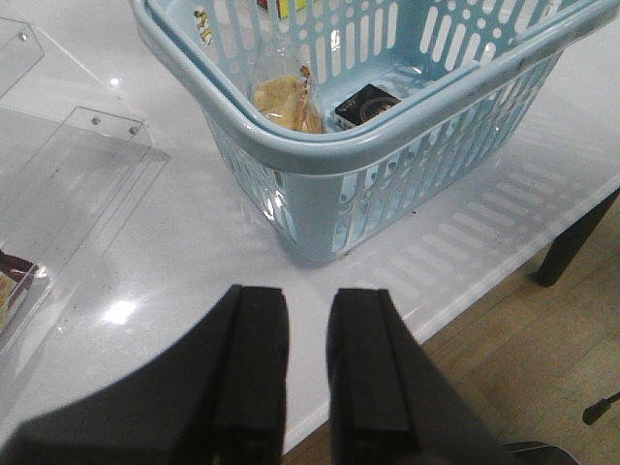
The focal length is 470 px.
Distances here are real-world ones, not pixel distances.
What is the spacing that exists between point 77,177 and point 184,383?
459mm

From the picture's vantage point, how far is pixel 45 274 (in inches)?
16.33

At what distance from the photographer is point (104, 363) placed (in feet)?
1.21

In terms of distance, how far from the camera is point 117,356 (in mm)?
372

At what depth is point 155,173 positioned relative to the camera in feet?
1.56

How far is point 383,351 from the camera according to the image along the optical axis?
0.09 meters

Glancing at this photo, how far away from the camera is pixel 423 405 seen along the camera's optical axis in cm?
7.5

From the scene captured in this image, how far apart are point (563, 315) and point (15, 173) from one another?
1.24 m

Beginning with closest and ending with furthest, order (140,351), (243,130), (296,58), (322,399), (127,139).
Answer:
(243,130)
(322,399)
(140,351)
(296,58)
(127,139)

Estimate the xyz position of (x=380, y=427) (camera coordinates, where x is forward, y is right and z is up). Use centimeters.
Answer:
(7.1, 1.0, -3.2)

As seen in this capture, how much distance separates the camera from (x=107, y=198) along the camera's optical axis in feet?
1.51

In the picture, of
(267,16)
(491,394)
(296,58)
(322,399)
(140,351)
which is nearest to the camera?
(322,399)

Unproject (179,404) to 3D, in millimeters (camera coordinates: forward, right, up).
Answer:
(70, -19, -28)

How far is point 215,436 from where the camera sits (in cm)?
7.1

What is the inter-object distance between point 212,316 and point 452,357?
118.6 centimetres

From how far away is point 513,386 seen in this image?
1.13m

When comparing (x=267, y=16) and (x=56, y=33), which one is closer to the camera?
(x=267, y=16)

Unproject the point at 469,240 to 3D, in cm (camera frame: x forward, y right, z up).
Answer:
(42.4, 14.1, -2.6)

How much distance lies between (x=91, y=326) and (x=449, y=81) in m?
0.33

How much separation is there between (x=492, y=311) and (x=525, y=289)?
0.12 meters

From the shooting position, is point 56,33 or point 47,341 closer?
point 47,341

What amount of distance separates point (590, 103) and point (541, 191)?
145mm

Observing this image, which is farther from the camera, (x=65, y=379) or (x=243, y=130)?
(x=65, y=379)
